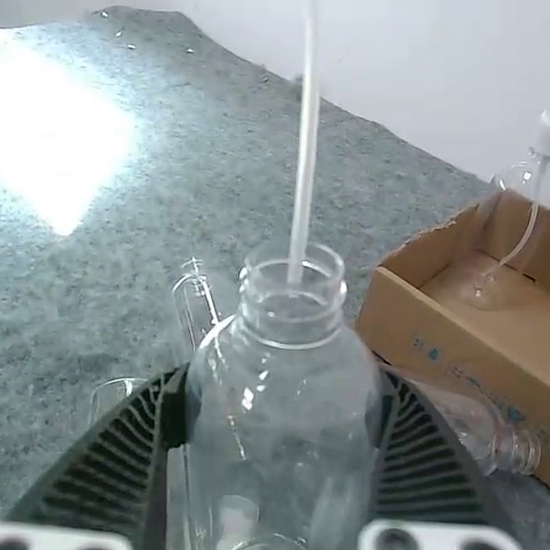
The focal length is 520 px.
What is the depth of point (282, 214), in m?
0.398
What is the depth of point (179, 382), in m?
0.120
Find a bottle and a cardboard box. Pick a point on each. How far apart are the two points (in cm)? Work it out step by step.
Bottle: pixel (282, 389), depth ≈ 10.8 cm
Cardboard box: pixel (548, 354), depth ≈ 32.2 cm
Offset in the image plane ≈ 17.1 cm
Depth offset = 32.2 − 10.8 = 21.4 cm
Total distance = √(offset in the image plane² + depth offset²) = √(17.1² + 21.4²) = 27.4 cm
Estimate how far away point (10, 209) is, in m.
0.349
